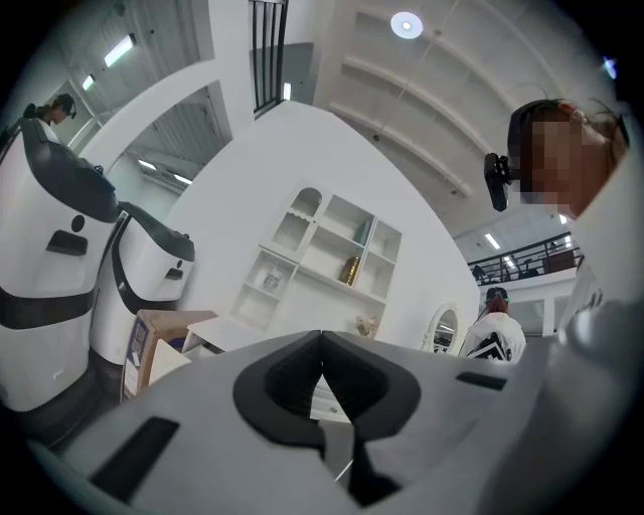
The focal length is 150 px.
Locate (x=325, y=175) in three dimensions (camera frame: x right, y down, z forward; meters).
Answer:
(0.049, -0.882, 1.505)

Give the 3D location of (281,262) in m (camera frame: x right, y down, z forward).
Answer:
(-0.271, 0.027, 1.020)

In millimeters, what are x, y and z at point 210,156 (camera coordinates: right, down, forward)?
(-2076, -1924, 2181)

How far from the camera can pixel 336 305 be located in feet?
3.97

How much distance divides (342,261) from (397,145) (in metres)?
4.94

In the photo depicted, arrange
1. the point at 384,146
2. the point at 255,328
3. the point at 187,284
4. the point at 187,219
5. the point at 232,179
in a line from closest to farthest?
the point at 255,328 < the point at 187,284 < the point at 187,219 < the point at 232,179 < the point at 384,146

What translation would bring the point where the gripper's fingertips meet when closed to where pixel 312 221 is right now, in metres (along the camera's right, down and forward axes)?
(-0.069, -0.314, 0.962)

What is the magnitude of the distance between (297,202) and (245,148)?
1.11 metres

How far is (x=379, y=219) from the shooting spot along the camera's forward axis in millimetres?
1216

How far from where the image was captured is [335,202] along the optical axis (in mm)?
1272

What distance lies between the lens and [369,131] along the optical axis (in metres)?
3.84

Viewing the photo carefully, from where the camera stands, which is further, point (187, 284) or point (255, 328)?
point (187, 284)

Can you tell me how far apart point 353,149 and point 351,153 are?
0.11 metres

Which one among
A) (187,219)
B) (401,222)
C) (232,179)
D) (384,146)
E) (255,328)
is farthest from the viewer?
(384,146)

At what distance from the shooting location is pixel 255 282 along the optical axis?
114.2 centimetres

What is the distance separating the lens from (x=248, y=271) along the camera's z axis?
92.0 centimetres

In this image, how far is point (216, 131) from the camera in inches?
54.22

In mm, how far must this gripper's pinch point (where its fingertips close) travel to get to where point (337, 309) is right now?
1159

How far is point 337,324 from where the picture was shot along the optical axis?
117.2 cm

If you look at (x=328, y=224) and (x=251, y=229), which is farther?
(x=328, y=224)

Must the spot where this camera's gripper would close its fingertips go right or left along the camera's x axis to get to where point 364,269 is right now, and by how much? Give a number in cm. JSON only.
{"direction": "right", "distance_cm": 39.2}

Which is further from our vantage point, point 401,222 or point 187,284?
point 401,222

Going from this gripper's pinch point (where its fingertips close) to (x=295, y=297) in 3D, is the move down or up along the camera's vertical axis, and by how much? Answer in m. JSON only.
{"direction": "down", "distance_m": 0.256}

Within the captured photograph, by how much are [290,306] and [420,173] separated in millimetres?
5800

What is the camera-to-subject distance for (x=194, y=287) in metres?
1.03

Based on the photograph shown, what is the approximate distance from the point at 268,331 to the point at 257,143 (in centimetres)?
196.9

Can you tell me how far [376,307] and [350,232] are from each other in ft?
2.31
